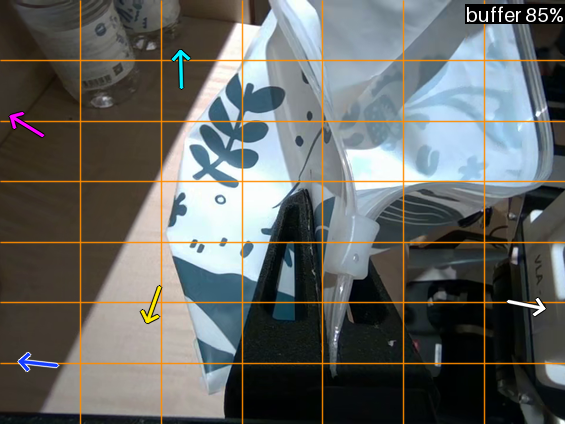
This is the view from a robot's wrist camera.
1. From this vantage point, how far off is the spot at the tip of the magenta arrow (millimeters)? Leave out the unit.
337
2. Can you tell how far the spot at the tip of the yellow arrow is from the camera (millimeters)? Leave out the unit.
255
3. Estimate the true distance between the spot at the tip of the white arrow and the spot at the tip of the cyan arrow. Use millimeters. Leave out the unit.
451
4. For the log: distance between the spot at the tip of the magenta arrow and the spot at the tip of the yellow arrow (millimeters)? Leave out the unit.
233
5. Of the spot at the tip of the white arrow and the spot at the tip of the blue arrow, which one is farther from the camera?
spot at the tip of the white arrow
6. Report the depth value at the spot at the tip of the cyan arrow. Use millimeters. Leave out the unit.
391
